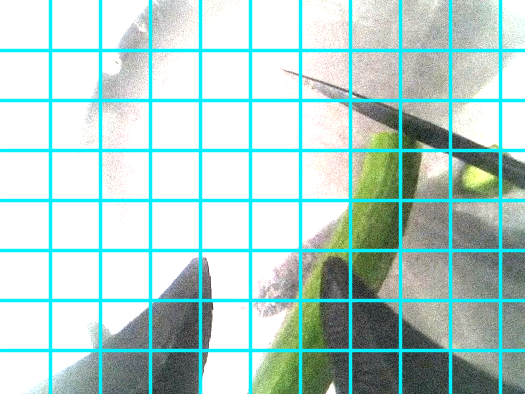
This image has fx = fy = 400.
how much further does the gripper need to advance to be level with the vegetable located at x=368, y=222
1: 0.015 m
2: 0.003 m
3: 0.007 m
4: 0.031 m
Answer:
4
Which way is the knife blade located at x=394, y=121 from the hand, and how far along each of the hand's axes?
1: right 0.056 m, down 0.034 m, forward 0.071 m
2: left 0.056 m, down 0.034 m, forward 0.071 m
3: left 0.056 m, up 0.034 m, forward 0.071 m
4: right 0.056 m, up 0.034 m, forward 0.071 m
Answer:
4
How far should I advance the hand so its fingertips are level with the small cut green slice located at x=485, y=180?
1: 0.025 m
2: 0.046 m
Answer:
2
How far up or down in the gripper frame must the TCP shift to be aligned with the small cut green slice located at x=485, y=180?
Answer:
Up 0.016 m.
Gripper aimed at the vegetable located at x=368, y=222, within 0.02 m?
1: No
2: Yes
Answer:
1
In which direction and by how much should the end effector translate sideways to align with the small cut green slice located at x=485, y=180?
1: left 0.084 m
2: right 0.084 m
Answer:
2
